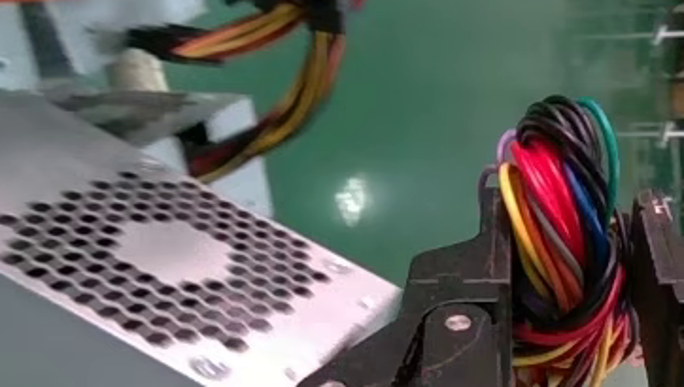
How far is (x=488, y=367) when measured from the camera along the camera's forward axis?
0.106 metres

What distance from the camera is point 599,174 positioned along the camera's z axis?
14.7 cm

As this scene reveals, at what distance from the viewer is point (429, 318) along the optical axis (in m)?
0.118

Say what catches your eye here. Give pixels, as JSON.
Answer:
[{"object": "power supply", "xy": [14, 299]}]

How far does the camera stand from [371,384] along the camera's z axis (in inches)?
4.27

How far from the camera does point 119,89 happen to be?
364mm

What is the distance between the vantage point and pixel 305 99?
1.216 ft

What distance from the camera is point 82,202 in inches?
10.17

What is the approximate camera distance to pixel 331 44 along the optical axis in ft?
1.177
